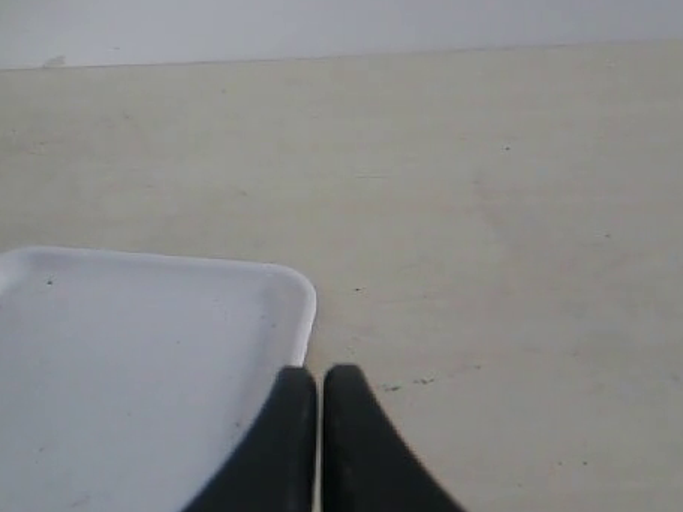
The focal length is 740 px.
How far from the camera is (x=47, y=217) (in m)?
0.469

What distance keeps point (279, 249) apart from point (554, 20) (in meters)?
0.365

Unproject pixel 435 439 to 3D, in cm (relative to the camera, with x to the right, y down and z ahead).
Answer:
(4.0, 7.9, 32.4)

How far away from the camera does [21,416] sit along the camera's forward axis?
340 mm

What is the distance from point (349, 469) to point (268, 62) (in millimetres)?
605

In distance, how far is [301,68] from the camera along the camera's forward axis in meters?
0.643

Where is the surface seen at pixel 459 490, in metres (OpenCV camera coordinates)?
(0.047, 0.094, 0.304)

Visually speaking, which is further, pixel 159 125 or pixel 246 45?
pixel 246 45

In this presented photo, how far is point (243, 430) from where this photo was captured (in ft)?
1.085

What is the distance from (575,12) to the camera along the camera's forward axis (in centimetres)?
63.7

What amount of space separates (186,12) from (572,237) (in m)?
0.385

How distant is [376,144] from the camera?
53.1 centimetres

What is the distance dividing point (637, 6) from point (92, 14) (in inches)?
18.47

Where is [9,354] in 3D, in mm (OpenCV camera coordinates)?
(-166, 49, 372)

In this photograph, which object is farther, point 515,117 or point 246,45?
point 246,45

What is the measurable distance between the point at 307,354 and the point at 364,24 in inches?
14.64

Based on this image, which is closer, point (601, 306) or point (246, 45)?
point (601, 306)

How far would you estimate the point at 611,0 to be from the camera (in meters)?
0.631

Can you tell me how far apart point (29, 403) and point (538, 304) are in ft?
0.837

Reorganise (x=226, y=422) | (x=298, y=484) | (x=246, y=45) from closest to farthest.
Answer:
1. (x=298, y=484)
2. (x=226, y=422)
3. (x=246, y=45)

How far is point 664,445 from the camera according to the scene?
0.319 meters

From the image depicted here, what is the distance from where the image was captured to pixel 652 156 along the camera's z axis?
19.90 inches

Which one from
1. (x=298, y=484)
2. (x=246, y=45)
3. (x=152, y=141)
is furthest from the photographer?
(x=246, y=45)
